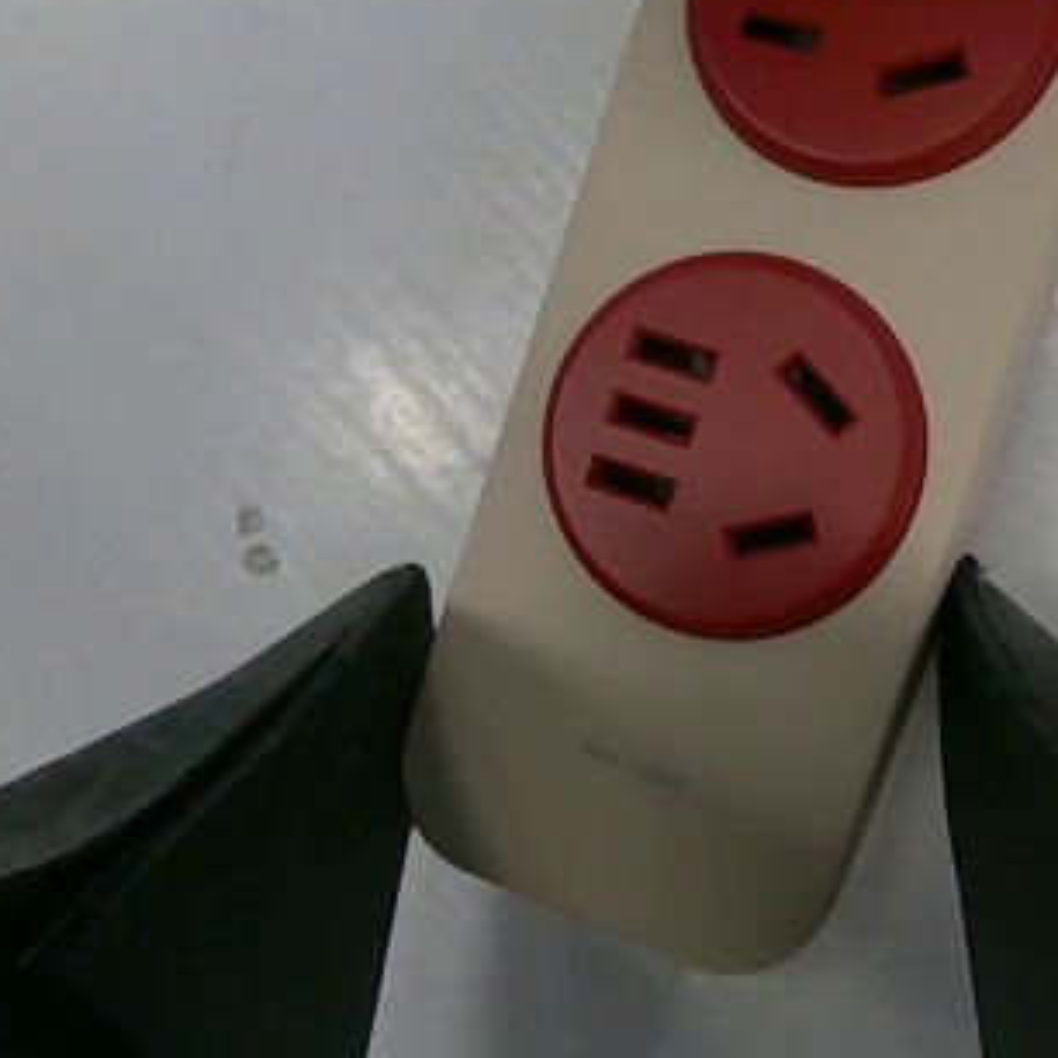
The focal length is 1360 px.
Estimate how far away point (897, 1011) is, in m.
0.149
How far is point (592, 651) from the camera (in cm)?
12.9
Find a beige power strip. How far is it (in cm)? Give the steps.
Location: (658, 779)
Opposite edges: (593, 165), (1042, 314)
Size in the image = sqrt((1042 - 593)^2 + (314 - 165)^2) = 473 px
Actual size ≈ 4.6 cm
Depth = focal length * actual size / size in the image = 1360 * 4.6 / 473 = 13.2 cm
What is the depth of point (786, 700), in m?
0.125
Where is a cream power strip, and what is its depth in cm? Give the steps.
Location: (890, 15)
Opposite edges: (593, 166), (1042, 314)
Size in the image = sqrt((1042 - 593)^2 + (314 - 166)^2) = 473 px
Actual size ≈ 4.6 cm
Depth = focal length * actual size / size in the image = 1360 * 4.6 / 473 = 13.2 cm
